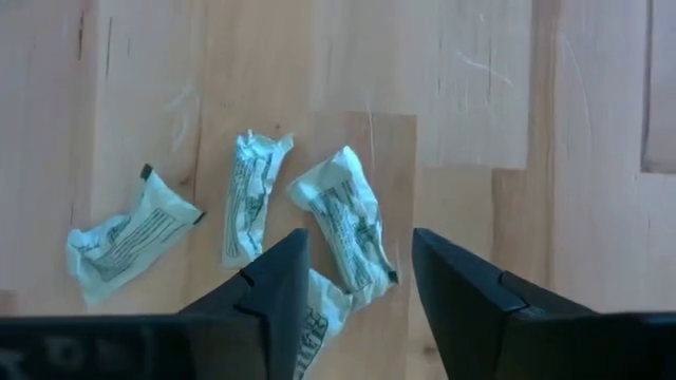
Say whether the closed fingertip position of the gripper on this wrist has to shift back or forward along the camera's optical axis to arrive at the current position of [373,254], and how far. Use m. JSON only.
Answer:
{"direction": "forward", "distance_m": 0.018}

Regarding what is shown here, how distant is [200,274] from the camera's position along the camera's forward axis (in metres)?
0.133

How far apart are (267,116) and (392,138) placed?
0.158ft

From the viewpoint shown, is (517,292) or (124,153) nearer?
(517,292)

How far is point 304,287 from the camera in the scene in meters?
0.093

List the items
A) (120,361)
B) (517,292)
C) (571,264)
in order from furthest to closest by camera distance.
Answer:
(571,264) > (517,292) > (120,361)

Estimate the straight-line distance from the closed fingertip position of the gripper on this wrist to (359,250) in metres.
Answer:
0.019

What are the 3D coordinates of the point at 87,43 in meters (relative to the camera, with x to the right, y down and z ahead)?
(-0.099, -0.058, 0.135)

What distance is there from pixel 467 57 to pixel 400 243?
0.247ft

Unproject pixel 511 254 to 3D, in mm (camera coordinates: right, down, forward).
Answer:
(65, 24, 126)

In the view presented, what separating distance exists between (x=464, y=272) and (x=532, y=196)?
0.227 ft

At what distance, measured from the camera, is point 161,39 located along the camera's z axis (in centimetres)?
13.4

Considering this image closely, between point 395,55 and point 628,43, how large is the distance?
8.8cm

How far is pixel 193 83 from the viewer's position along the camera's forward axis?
13.3 centimetres

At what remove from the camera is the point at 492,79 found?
0.428ft

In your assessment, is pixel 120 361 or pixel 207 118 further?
pixel 207 118

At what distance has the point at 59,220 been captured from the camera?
133 millimetres

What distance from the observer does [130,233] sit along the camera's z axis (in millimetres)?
129

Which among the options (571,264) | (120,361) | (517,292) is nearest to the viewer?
(120,361)

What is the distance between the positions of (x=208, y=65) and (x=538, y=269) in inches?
5.77

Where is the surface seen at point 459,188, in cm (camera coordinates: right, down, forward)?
(4.7, 0.0, 12.9)

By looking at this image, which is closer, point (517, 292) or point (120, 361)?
point (120, 361)

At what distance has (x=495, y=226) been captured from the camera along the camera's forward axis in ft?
0.417

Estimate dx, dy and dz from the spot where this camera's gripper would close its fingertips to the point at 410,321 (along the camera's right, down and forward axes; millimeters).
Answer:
(17, 31, 18)

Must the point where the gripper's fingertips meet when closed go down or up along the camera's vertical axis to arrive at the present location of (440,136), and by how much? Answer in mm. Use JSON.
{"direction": "up", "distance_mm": 38}

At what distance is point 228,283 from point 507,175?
4.25 inches

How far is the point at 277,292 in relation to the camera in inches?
2.59
